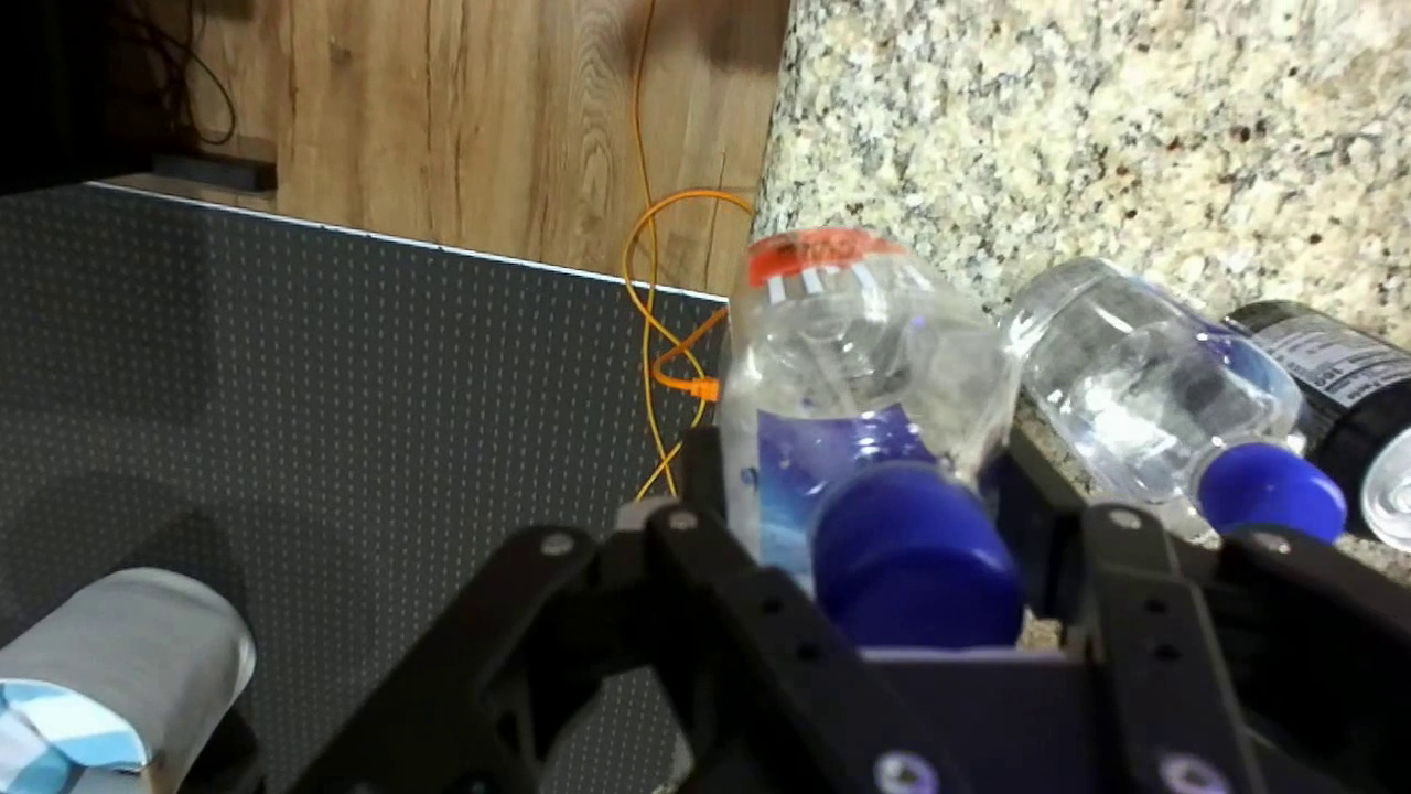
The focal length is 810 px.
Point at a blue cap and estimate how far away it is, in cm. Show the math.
Pixel: (913, 564)
Endpoints: (812, 555), (1010, 555)
Span in the image = 1010 - 812 = 198 px
Actual span ≈ 3.1 cm
Depth = focal length × actual span / span in the image = 810 × 3.1 / 198 = 12.7 cm
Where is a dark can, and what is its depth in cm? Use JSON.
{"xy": [1349, 367], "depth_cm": 29.5}
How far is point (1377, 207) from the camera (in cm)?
35.3
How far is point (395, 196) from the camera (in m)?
1.252
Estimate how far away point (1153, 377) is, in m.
0.258
